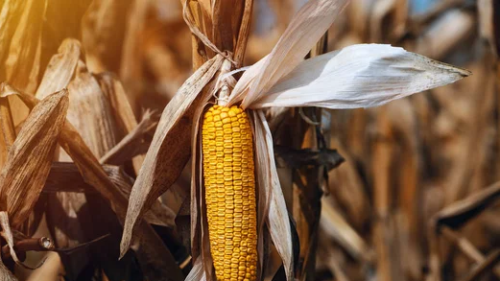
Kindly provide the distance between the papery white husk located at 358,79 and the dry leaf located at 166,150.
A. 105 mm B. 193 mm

B.

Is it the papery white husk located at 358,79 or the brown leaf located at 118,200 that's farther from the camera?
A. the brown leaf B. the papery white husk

A.

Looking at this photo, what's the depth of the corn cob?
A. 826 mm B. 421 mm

A.

